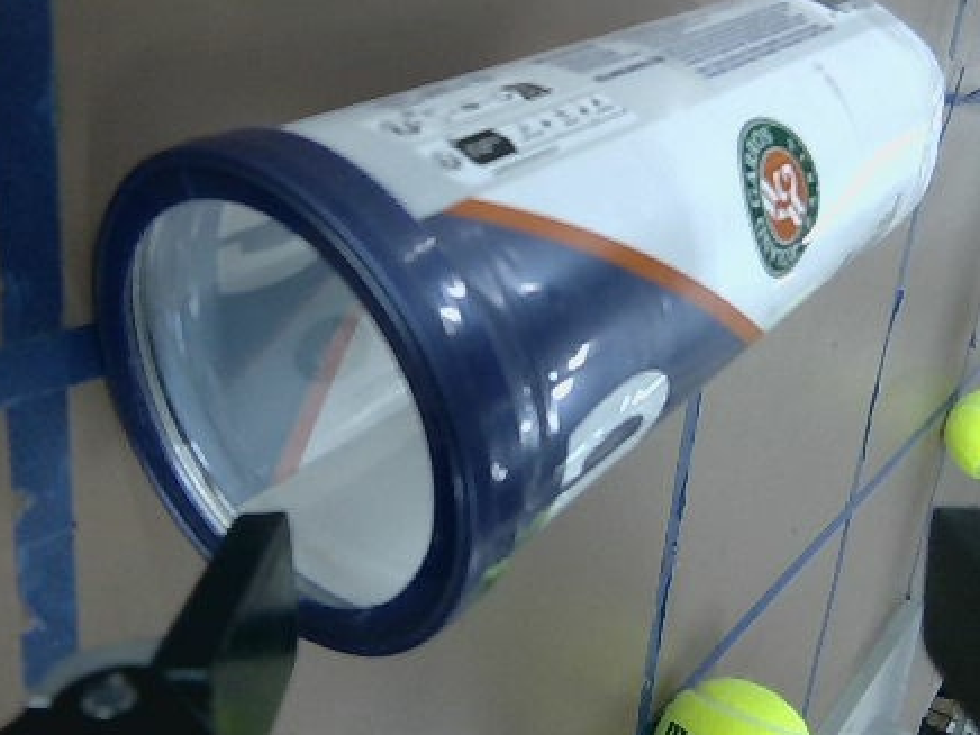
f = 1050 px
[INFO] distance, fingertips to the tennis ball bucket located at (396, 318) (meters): 0.054
